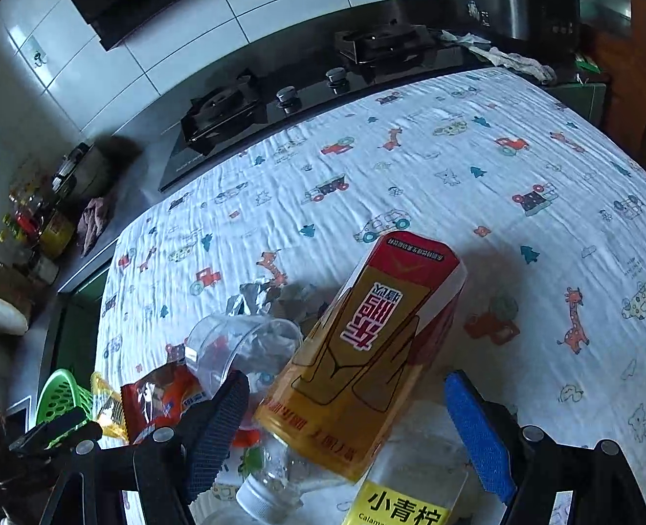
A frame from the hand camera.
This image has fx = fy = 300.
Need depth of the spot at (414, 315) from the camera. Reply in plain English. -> From the lens, the spot at (414, 315) is about 14.0 cm away.
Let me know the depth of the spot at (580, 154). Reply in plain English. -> The distance from the camera to the spot at (580, 154) is 23.6 cm.
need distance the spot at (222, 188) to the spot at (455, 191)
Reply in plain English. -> As the crow flies, the spot at (222, 188) to the spot at (455, 191) is 31.6 cm.
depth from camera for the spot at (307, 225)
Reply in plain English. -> Seen from the camera, the spot at (307, 225) lies at a depth of 30.4 cm.
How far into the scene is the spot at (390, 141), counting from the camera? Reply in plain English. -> The spot at (390, 141) is at a depth of 34.1 cm.
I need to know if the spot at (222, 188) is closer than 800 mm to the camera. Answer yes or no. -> yes
